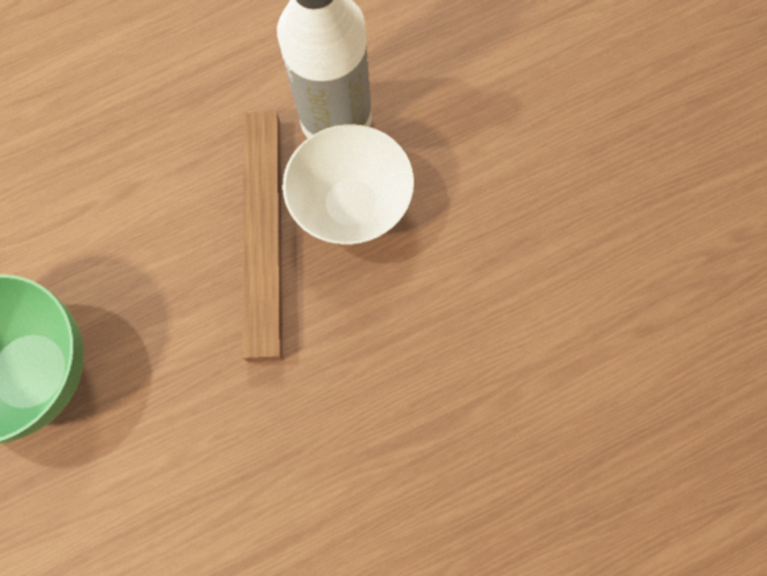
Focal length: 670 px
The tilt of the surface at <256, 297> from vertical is 90°.
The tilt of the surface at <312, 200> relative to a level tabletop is 46°.
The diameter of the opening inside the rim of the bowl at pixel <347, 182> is 9.9 cm.
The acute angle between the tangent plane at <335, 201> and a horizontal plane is 0°.
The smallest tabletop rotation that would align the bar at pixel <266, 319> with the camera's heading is 1°.
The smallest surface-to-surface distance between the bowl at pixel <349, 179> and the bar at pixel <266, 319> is 1.6 cm.
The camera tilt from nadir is 18°.
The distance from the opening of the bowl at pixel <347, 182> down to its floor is 3.5 cm.
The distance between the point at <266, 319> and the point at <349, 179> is 14.1 cm.
